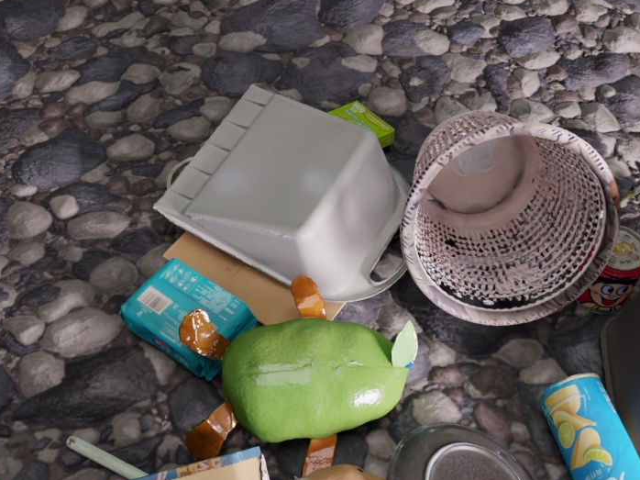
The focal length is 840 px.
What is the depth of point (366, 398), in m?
0.82
